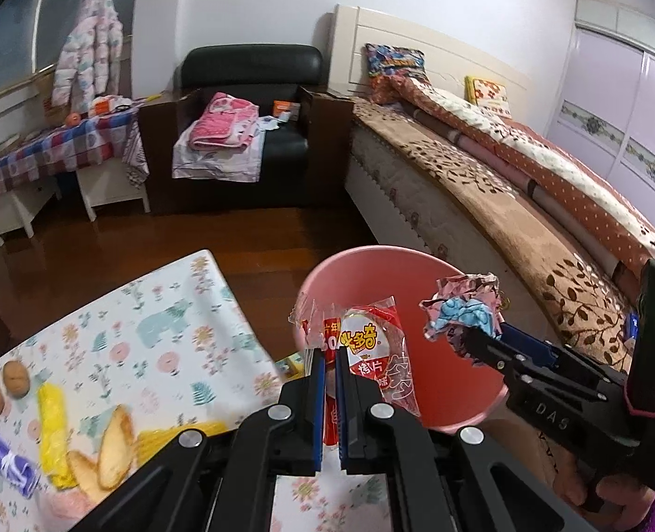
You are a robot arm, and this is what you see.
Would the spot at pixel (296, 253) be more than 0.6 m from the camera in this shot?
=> yes
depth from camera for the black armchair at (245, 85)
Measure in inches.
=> 50.5 in
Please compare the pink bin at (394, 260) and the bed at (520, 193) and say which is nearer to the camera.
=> the pink bin
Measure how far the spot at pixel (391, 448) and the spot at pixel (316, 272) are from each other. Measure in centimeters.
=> 22.6 cm
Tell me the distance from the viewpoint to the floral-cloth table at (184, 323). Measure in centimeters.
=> 25.9 cm
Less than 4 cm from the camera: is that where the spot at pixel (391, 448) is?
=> no
